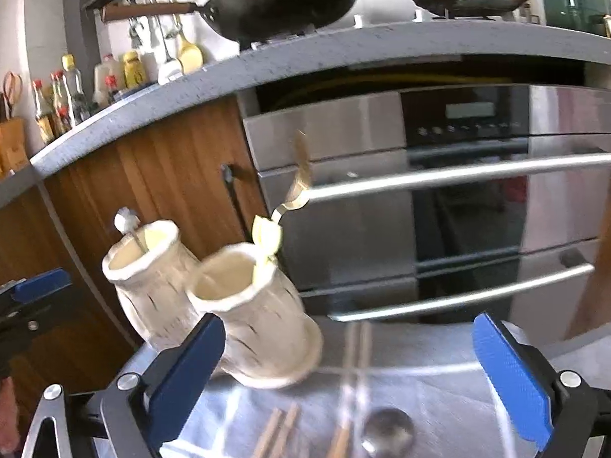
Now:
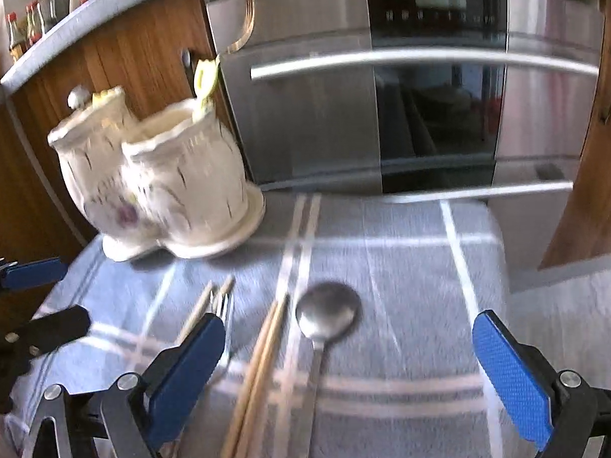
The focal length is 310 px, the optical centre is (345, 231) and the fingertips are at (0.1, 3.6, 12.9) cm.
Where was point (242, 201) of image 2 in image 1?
[303, 338]
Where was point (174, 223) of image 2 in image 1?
[244, 363]
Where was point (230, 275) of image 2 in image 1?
[295, 402]
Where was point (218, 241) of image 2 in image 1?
[284, 375]
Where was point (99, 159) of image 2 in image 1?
[164, 302]
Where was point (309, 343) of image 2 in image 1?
out of view
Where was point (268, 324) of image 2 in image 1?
[335, 446]
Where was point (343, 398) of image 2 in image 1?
out of view
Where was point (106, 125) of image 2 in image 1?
[168, 270]
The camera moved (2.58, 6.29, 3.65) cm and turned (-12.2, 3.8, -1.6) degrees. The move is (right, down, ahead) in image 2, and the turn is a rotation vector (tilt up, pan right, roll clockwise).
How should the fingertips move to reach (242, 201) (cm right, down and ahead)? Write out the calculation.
Match in image 1: (303, 338)
Lens distortion: too large to triangulate
Depth by eye ~ 24.3 cm
Right of the camera ~ -8.5 cm
Down from the camera ~ -2.4 cm
From the fingertips = (right, down, depth) - fingertips = (-8.5, -2.4, 24.3) - (0.1, 3.6, 12.9) = (-8.6, -6.0, 11.4) cm
Between the fingers? no
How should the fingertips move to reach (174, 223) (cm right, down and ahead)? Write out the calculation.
Match in image 1: (244, 363)
Lens distortion: too large to triangulate
Depth by eye ~ 20.4 cm
Right of the camera ~ -12.7 cm
Down from the camera ~ -0.6 cm
From the fingertips = (right, down, depth) - fingertips = (-12.7, -0.6, 20.4) - (0.1, 3.6, 12.9) = (-12.8, -4.2, 7.5) cm
Between the fingers? no
